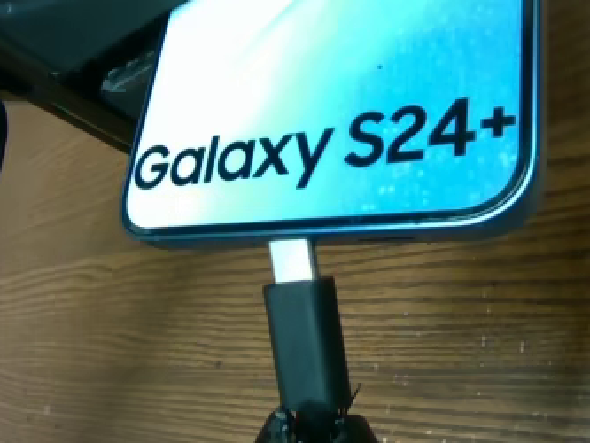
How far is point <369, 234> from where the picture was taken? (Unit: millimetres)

82

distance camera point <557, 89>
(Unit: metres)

0.20

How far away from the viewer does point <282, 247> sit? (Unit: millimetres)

91

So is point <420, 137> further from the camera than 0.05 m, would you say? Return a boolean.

true

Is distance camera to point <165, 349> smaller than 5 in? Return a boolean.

false

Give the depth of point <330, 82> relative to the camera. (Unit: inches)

4

